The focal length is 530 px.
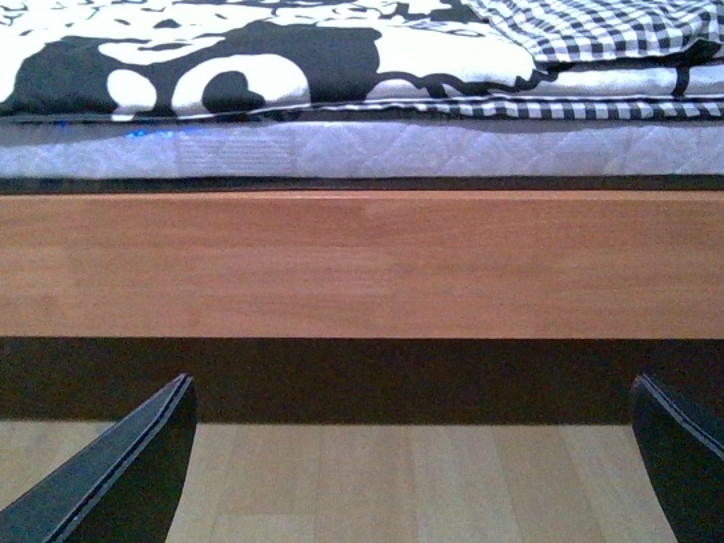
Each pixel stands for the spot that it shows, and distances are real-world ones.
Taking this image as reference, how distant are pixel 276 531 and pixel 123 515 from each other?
0.63 m

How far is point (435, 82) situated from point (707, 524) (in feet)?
1.43

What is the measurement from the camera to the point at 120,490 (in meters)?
0.07

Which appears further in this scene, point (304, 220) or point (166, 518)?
point (304, 220)

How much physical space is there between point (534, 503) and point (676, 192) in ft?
1.35

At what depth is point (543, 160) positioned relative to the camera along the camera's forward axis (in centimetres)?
49.0

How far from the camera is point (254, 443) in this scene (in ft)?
2.43

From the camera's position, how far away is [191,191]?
48.8cm

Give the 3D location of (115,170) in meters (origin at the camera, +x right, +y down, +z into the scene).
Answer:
(-0.226, -0.093, 0.486)

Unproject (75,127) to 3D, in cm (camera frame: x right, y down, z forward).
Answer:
(-25.4, -12.8, 47.0)

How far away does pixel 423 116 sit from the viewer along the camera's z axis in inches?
18.56

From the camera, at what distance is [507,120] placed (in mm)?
471

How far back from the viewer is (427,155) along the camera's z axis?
48.5 centimetres

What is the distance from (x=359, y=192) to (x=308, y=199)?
0.153ft

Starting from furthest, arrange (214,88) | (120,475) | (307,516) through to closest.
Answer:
1. (307,516)
2. (214,88)
3. (120,475)

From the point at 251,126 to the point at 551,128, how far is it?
10.53 inches

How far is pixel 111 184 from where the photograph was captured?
492 mm

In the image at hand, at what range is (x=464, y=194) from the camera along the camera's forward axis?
485 millimetres

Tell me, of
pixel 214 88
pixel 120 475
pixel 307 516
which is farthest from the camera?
pixel 307 516

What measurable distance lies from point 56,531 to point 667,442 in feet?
0.29

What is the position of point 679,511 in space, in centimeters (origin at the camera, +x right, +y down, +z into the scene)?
(5.0, 3.8, 8.3)

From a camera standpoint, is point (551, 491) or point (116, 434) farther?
point (551, 491)
